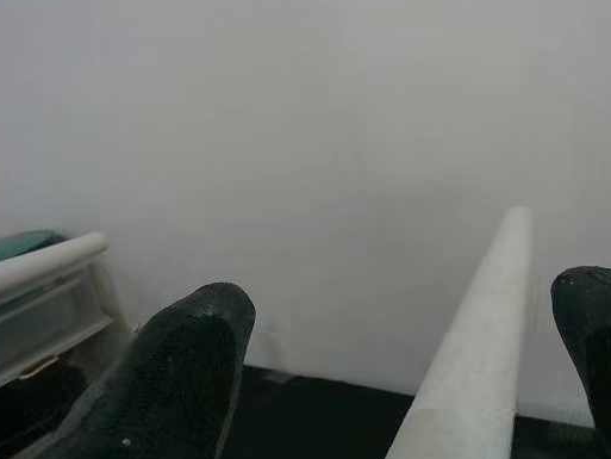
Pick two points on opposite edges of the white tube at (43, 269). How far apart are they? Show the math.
True size ≈ 5.9 cm
Edge pixels: (35, 251), (49, 280)
Apparent size = √((49 - 35)² + (280 - 251)²) = 32 px
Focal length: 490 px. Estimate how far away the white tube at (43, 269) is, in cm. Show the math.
Distance from the camera = focal length · true size / apparent size = 490 · 5.9 / 32 = 90.3 cm
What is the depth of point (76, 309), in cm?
94.1
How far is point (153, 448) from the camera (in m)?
0.061
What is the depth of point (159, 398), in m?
0.064
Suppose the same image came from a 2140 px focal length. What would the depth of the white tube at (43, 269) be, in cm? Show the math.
Distance from the camera = focal length · true size / apparent size = 2140 · 5.9 / 32 = 394.6 cm
